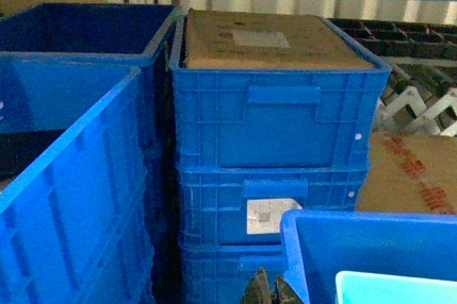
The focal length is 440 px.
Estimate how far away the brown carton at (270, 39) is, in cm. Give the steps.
True size: about 28.1 cm
Edges: (186, 39), (342, 40)
Apparent size = sqrt((342 - 186)^2 + (40 - 39)^2) = 156 px
Depth = focal length * true size / apparent size = 440 * 28.1 / 156 = 79.3 cm
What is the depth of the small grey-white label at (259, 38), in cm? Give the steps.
True size: about 9.3 cm
Edges: (233, 37), (285, 40)
Apparent size = sqrt((285 - 233)^2 + (40 - 37)^2) = 52 px
Depth = focal length * true size / apparent size = 440 * 9.3 / 52 = 78.7 cm
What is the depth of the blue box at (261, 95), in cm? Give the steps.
True size: about 29.9 cm
Edges: (175, 96), (379, 95)
Apparent size = sqrt((379 - 175)^2 + (96 - 95)^2) = 204 px
Depth = focal length * true size / apparent size = 440 * 29.9 / 204 = 64.5 cm
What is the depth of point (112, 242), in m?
0.544
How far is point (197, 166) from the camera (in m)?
0.667
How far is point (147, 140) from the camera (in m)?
0.696
